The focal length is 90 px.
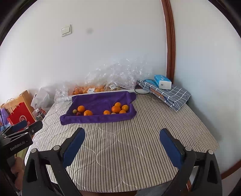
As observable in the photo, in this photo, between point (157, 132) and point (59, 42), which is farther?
point (59, 42)

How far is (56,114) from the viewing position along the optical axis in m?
0.471

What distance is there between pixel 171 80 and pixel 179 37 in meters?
0.379

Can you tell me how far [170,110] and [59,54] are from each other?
855 millimetres

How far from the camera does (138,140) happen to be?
312 mm

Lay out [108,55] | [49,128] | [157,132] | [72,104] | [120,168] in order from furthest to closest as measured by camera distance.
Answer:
[108,55] > [72,104] > [49,128] > [157,132] > [120,168]

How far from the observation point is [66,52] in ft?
1.793

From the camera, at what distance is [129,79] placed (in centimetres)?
57.4

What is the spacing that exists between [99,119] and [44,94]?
1.933 ft

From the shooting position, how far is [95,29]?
1.613ft

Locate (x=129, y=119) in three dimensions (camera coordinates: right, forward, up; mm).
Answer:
(31, 410, -76)

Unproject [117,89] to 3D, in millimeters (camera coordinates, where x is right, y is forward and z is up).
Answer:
(-31, 615, 84)

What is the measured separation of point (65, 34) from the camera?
45.8 centimetres

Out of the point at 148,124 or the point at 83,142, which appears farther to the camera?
the point at 148,124

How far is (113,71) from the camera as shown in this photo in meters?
0.636

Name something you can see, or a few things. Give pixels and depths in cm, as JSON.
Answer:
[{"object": "checked folded cloth", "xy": [167, 93], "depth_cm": 48.0}, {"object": "blue tissue pack", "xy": [162, 81], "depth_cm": 53.0}]

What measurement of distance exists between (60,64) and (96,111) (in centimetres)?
51.9

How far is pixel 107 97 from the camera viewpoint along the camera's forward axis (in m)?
0.556
